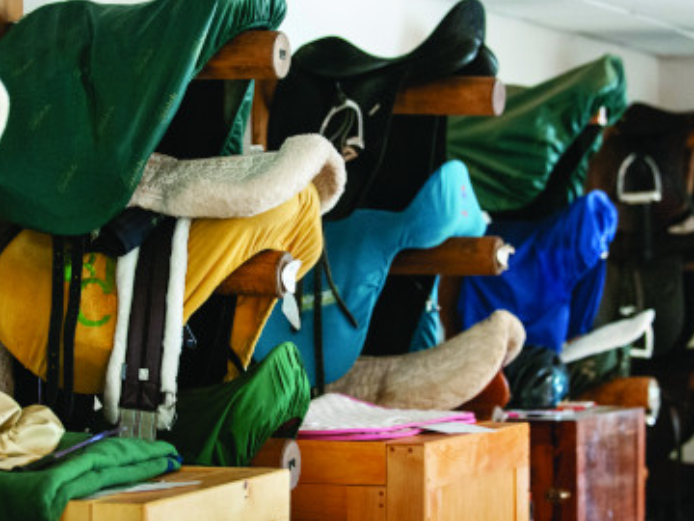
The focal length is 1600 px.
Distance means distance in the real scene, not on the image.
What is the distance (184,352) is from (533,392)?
4.78ft

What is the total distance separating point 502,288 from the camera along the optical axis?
4.83m

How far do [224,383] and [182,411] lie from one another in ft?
0.34

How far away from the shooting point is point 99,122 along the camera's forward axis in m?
2.98

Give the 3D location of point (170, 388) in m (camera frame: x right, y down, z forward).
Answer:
(-0.34, 0.25, 3.04)

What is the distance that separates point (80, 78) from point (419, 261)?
4.10ft

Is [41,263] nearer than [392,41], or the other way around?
[41,263]

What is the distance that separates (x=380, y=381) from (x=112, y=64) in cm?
129

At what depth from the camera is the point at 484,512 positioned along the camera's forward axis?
3.53 metres

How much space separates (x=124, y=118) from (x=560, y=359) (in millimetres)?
2125

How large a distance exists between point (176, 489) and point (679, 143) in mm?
3695

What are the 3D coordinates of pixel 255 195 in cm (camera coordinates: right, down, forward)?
(-17, -12, 302)

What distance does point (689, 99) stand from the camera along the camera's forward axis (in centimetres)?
725

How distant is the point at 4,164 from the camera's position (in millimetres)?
3027

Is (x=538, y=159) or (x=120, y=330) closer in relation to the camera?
(x=120, y=330)

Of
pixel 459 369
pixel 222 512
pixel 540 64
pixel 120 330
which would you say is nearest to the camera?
pixel 222 512

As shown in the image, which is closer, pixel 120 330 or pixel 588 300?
pixel 120 330

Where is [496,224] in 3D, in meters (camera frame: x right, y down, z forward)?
(0.46, -0.11, 4.96)

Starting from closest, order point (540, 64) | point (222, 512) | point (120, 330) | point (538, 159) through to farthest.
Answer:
point (222, 512) < point (120, 330) < point (538, 159) < point (540, 64)

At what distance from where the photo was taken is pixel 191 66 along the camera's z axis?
9.61ft

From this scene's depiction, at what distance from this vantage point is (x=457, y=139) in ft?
15.7

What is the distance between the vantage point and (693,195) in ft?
21.3

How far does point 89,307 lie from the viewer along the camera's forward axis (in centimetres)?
313
